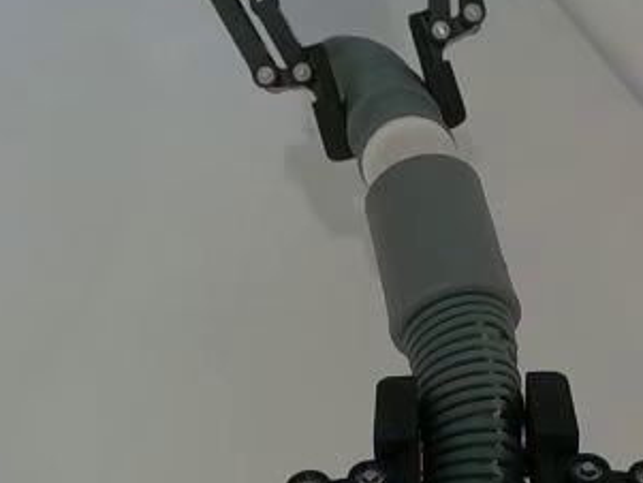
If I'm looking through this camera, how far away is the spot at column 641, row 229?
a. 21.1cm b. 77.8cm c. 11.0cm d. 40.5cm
d.

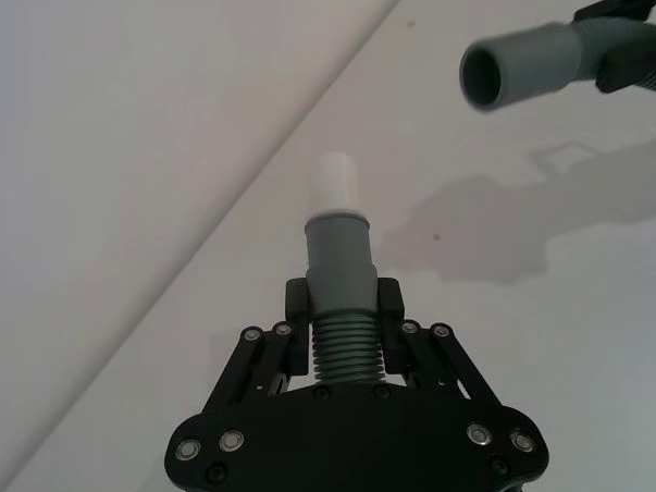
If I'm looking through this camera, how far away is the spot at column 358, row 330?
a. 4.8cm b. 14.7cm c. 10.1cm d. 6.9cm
b.

